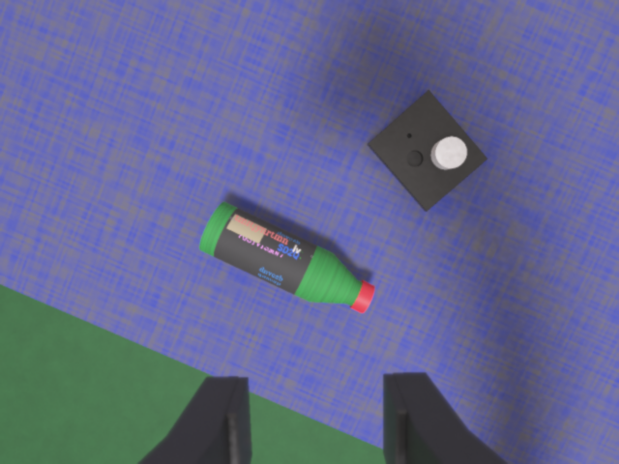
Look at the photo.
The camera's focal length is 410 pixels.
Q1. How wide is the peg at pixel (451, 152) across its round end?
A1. 3.0 cm

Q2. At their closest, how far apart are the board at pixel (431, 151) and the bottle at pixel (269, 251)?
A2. 9.3 cm

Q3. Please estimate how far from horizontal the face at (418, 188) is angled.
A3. 0 degrees

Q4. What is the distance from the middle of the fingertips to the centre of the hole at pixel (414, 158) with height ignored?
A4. 13.6 cm

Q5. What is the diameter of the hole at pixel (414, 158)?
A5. 1.7 cm

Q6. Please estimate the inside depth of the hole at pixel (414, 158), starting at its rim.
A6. 0.7 cm

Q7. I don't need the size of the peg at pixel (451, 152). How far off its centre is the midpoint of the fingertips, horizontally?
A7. 16.2 cm

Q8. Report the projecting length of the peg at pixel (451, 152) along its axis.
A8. 1.6 cm

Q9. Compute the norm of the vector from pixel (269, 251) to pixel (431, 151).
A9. 19.0 cm

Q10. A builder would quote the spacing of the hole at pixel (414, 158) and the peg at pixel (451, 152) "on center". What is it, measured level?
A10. 3.1 cm

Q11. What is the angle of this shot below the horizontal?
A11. 85 degrees

